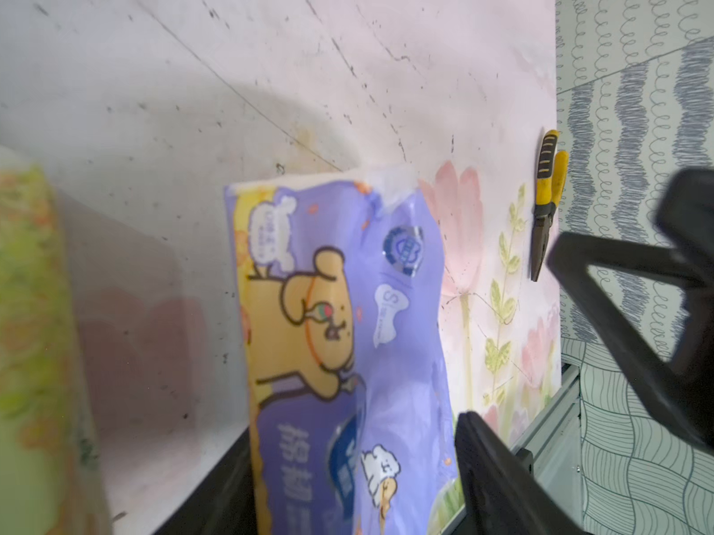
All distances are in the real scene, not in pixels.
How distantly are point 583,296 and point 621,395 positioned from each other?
0.450 metres

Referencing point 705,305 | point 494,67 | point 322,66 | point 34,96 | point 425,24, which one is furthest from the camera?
point 494,67

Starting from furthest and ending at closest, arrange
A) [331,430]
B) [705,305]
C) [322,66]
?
[322,66], [705,305], [331,430]

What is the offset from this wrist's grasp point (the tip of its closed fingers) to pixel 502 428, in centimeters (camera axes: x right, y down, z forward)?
(13.9, 9.8, 19.5)

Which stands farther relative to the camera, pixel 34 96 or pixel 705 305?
pixel 705 305

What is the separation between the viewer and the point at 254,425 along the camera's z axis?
69mm

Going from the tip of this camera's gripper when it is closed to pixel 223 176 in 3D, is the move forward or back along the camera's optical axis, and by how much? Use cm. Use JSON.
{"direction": "forward", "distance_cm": 2.8}

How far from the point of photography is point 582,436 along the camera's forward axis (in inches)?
18.22

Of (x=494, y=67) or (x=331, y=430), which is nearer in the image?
(x=331, y=430)

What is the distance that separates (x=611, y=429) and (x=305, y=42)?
590 millimetres

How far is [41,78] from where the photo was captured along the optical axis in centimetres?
9.1

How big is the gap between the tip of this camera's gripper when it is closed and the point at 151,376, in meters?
0.079

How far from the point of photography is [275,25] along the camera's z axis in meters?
0.135

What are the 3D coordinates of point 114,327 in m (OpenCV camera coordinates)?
(-0.081, 0.019, 0.104)

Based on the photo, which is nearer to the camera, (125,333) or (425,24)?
(125,333)

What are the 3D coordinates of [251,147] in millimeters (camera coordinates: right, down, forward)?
(-45, -49, 130)

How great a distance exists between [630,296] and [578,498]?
306mm

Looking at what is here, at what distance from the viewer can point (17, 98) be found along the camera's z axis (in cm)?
8.8

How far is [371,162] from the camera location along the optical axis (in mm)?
174

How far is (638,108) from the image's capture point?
0.370 meters

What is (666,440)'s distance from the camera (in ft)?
1.271

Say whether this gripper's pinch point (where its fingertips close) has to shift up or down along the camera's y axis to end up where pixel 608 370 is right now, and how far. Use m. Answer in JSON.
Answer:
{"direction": "down", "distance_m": 0.092}

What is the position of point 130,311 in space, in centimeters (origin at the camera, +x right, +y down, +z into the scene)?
(-7.8, 1.4, 10.7)

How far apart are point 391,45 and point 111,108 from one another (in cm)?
15.3

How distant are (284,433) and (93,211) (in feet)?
0.301

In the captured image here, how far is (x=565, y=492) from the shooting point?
412 mm

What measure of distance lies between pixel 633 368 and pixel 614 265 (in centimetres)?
3.6
